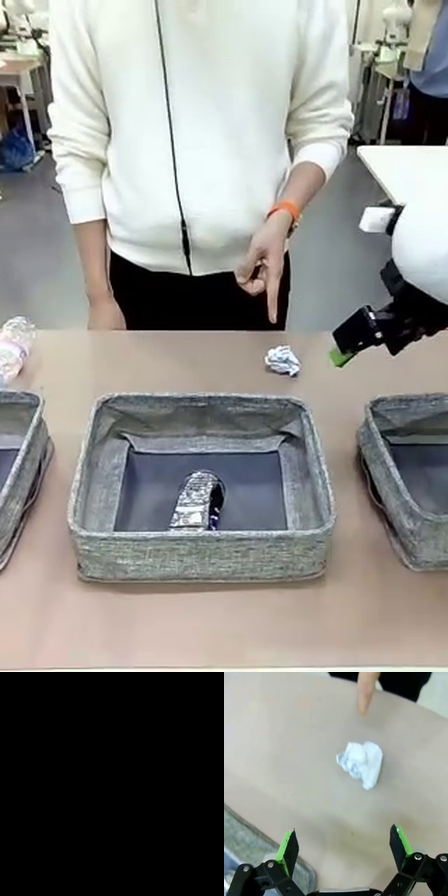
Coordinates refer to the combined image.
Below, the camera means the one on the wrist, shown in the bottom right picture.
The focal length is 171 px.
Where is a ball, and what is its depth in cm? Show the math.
Pixel: (361, 763)
Opposite edges: (347, 745), (379, 774)
Apparent size = √((379 - 347)² + (774 - 745)²) = 43 px
Actual size ≈ 5.3 cm
Depth = focal length · actual size / apparent size = 171 · 5.3 / 43 = 21.1 cm
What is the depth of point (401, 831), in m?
0.12
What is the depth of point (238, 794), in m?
0.28
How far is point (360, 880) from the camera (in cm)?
22.1
